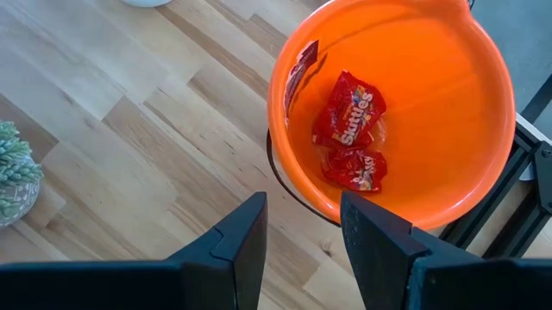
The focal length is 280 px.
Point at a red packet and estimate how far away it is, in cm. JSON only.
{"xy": [355, 167], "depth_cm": 28.2}
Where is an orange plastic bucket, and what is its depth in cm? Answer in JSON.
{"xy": [412, 46], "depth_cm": 22.3}
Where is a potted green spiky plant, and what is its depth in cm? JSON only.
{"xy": [21, 175], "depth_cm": 23.5}
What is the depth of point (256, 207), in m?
0.088
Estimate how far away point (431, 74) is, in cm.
23.4
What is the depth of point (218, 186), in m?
0.308
